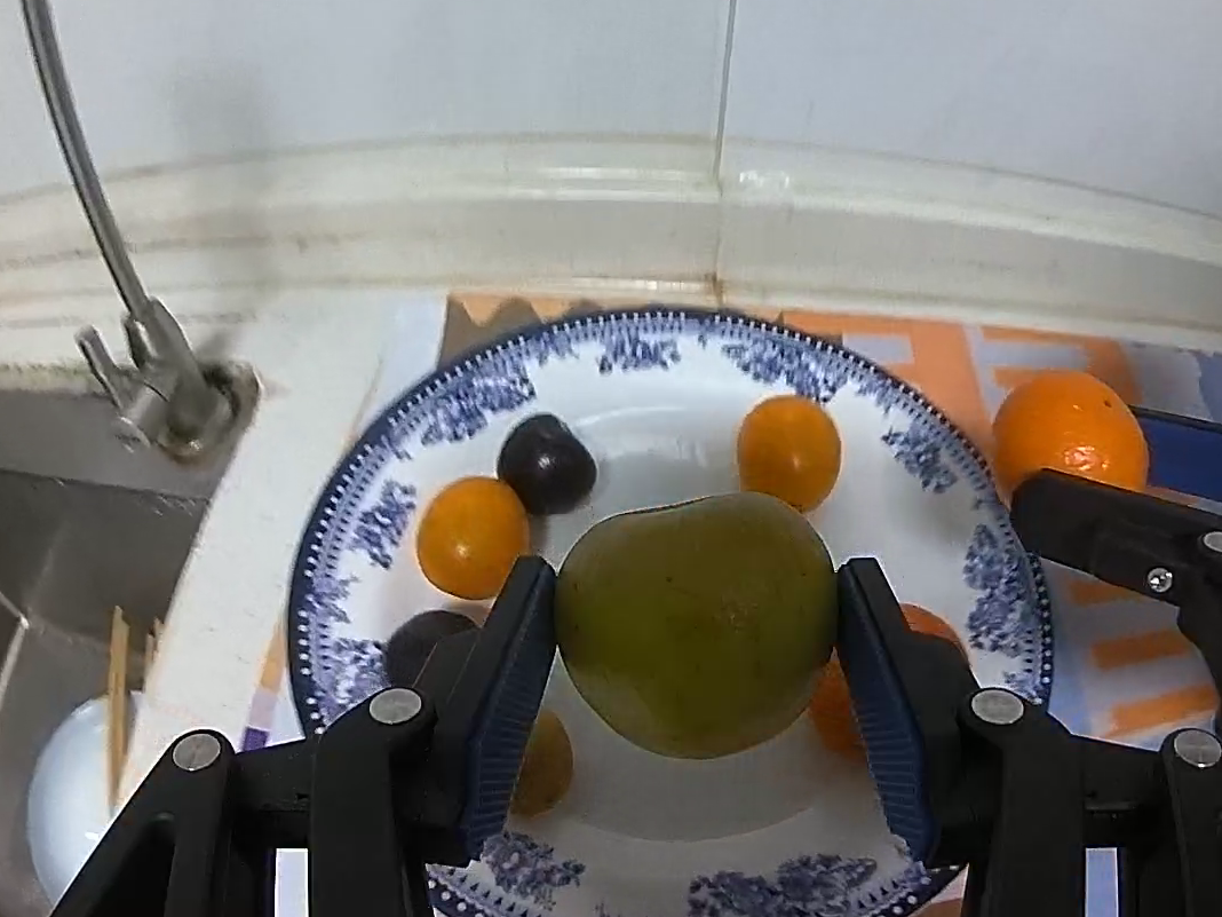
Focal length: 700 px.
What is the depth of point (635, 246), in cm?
28.5
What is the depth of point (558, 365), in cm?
24.3
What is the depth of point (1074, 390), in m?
0.138
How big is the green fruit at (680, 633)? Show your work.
Physical size ≈ 4.6 cm
Opposite edges: (562, 656), (835, 603)
Apparent size = √((835 − 562)² + (656 − 603)²) = 278 px
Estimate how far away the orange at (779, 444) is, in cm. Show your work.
Physical size ≈ 3.2 cm
Opposite edges: (739, 429), (838, 467)
Apparent size = √((838 − 739)² + (467 − 429)²) = 106 px
Depth = focal length × physical size ÷ apparent size = 700 × 3.2 ÷ 106 = 21.1 cm
